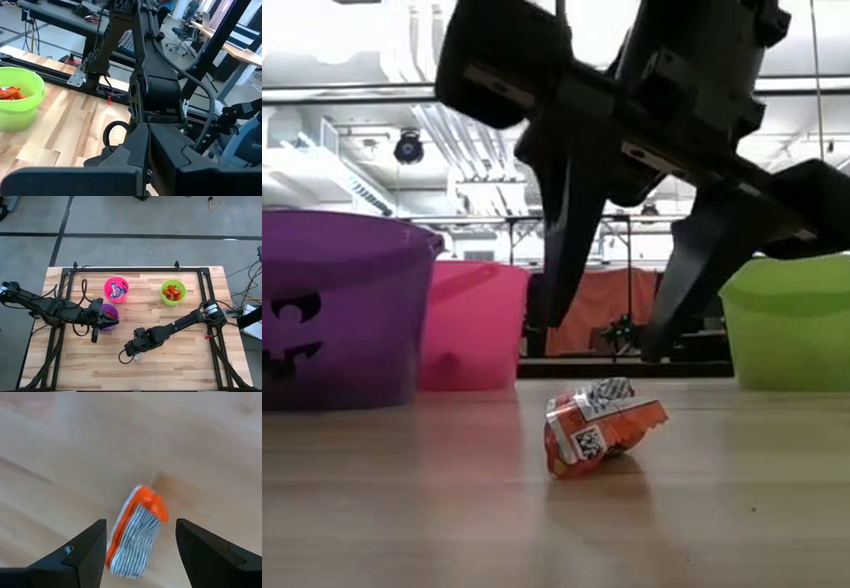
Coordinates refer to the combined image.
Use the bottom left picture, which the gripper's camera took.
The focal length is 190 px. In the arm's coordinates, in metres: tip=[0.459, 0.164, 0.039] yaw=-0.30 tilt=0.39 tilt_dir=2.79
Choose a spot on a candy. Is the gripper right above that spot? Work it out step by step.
Candy: pixel (135, 532)
Spot straight below the gripper: (157, 511)
Offset right in the image ≈ -0.014 m
Offset up in the image ≈ -0.017 m
Image right, in the arm's axes = (cos(yaw), sin(yaw)) = (cos(-0.30), sin(-0.30)) = (0.955, -0.296)
Image up, in the arm's axes = (-sin(yaw), cos(yaw)) = (0.296, 0.955)
Move = offset right × image right + offset up × image up = -0.014 × (0.955, -0.296) + (-0.017) × (0.296, 0.955) = (-0.018, -0.012) m
Goal = tip + move = (0.459, 0.164) + (-0.018, -0.012) = (0.441, 0.152) m
Length of the move = √((-0.018)² + (-0.012)²) = 0.022 m
Lined up (within 0.02 m)? 0.022 ≥ 0.02, so no
